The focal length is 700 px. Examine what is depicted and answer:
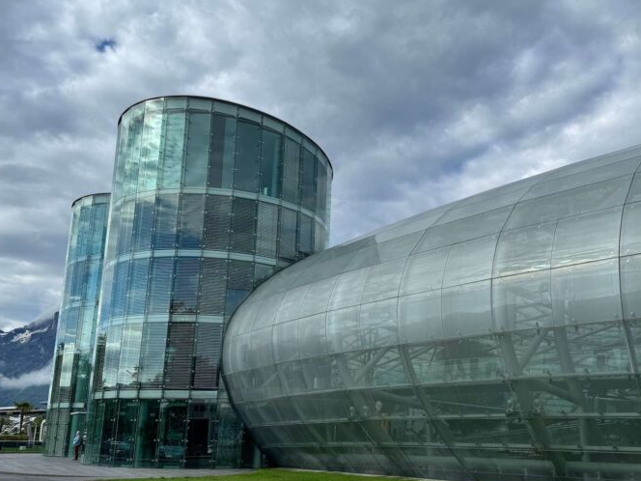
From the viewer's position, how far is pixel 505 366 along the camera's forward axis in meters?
19.0

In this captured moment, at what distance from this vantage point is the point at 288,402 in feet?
93.4

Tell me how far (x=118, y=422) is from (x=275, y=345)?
1063 centimetres

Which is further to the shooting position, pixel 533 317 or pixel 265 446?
pixel 265 446

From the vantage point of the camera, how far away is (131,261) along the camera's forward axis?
36526 mm

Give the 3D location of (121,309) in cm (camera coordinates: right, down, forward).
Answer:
(-996, 352, 3615)

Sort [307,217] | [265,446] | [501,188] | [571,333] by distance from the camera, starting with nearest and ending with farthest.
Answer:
[571,333], [501,188], [265,446], [307,217]

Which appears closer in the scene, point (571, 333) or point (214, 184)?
point (571, 333)

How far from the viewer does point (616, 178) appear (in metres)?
19.0

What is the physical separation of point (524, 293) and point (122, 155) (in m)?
27.8

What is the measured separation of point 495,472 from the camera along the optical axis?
66.9 ft

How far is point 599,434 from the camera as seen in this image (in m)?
17.3

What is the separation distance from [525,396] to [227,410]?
18655 mm

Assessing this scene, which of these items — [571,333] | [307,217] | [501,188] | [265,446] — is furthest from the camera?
[307,217]

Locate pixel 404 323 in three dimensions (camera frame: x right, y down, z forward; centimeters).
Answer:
(268, 266, 2223)

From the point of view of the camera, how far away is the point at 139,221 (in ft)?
121

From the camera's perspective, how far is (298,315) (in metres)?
28.0

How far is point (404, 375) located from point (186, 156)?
19554mm

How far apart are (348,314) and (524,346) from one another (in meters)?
7.82

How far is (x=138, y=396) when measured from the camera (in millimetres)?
34008

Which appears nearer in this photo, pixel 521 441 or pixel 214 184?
pixel 521 441

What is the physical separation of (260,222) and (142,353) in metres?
8.76

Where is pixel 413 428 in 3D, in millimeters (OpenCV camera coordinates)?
(3052, 6177, 22476)
